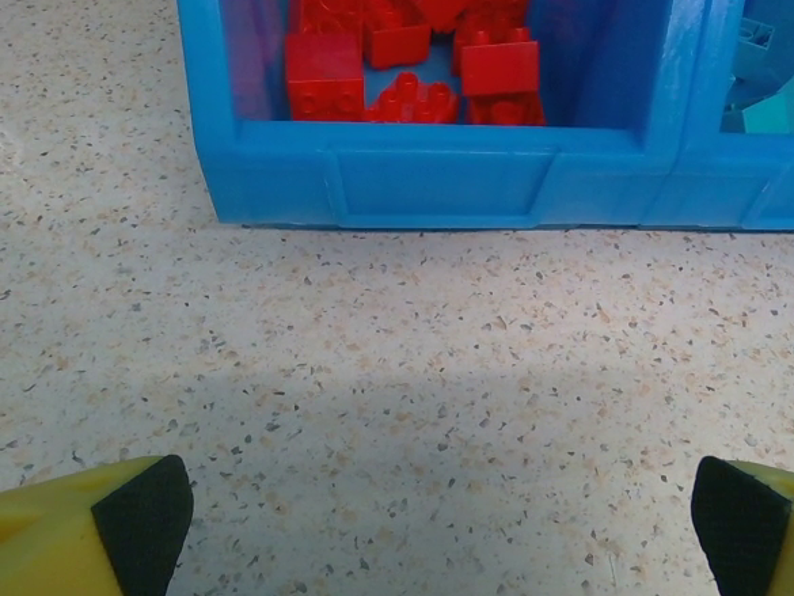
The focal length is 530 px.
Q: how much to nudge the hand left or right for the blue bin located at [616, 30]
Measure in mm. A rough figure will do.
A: right 63 millimeters
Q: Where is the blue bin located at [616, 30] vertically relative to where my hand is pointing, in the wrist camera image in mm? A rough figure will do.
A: up 71 millimeters
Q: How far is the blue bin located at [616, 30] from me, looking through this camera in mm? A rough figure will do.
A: 193 millimeters
